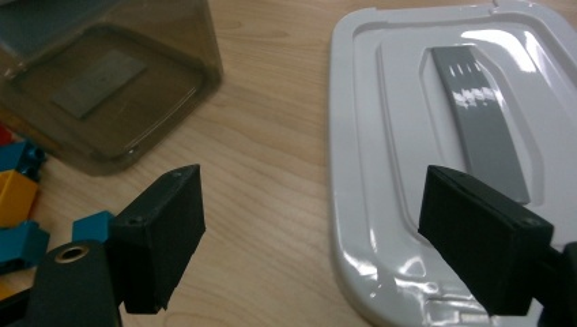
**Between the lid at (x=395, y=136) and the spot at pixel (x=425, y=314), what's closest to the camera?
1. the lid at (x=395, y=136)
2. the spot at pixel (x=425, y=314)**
2

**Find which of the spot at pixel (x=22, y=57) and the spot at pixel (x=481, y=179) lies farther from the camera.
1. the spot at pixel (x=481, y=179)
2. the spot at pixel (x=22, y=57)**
1

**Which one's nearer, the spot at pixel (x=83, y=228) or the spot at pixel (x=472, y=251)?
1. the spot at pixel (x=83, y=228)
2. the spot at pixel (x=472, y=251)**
2

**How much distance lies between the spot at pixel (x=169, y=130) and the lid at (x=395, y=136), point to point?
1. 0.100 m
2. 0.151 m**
2

